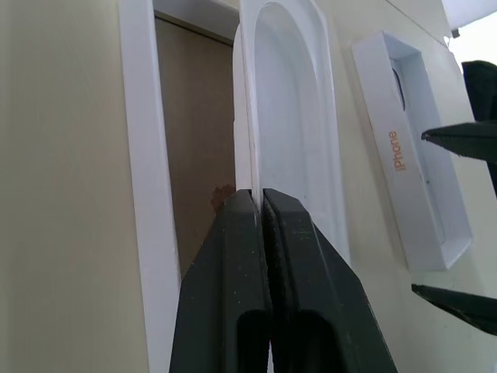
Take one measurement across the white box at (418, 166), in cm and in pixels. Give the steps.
True size ~ 18.9 cm
Opposite edges: (383, 32), (445, 269)
Apparent size = sqrt((445 - 383)**2 + (269 - 32)**2) = 245 px
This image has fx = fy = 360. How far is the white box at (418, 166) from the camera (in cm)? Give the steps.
Distance = focal length * true size / apparent size = 360 * 18.9 / 245 = 27.8 cm
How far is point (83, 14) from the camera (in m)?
0.13
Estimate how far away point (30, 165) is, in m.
0.11
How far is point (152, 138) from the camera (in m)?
0.12
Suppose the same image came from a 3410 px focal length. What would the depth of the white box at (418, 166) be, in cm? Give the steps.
Distance = focal length * true size / apparent size = 3410 * 18.9 / 245 = 263.1 cm
